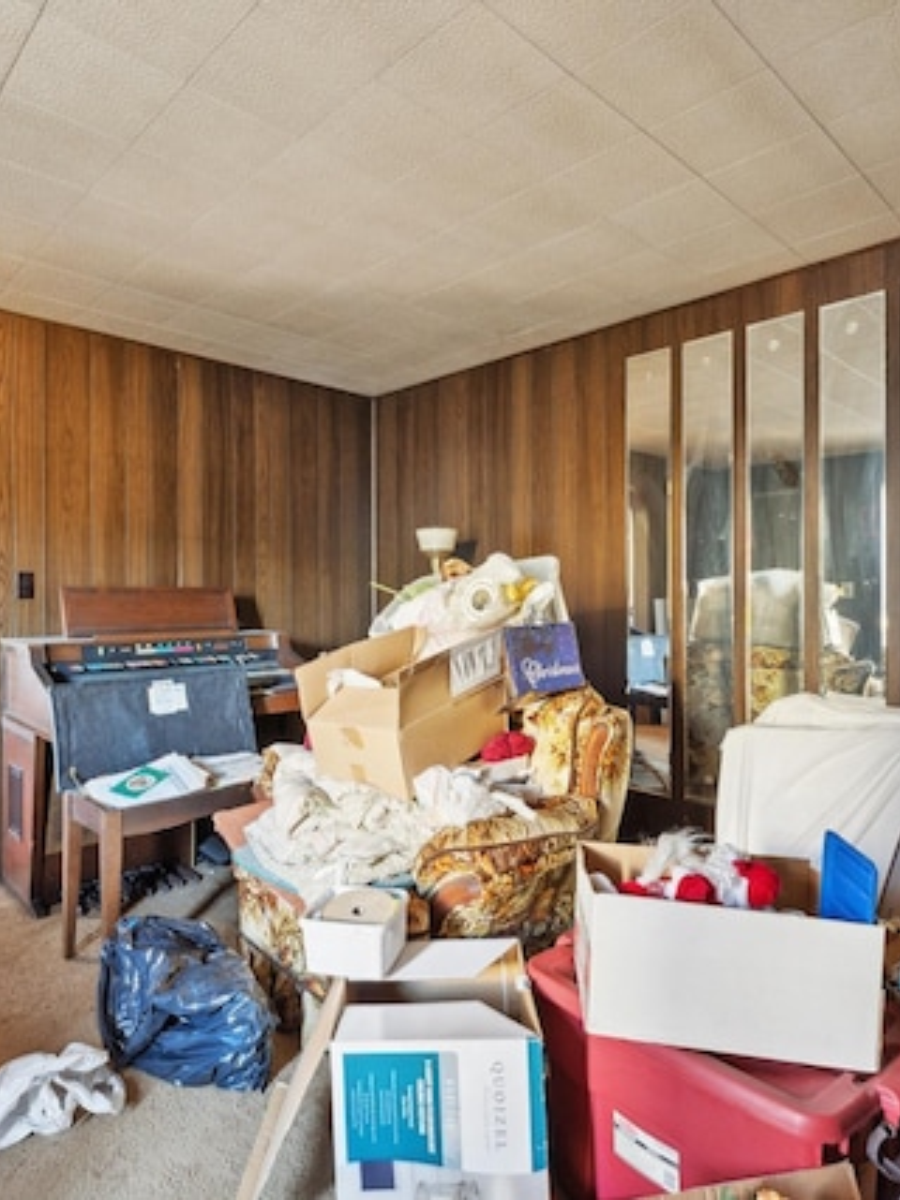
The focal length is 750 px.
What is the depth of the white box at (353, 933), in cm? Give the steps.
Edge pixels: (300, 929), (407, 929)
True span ≈ 21.5 cm
Span in pixels = 407 − 300 = 107 px
Depth = focal length × true span ÷ span in pixels = 750 × 21.5 ÷ 107 = 150.7 cm
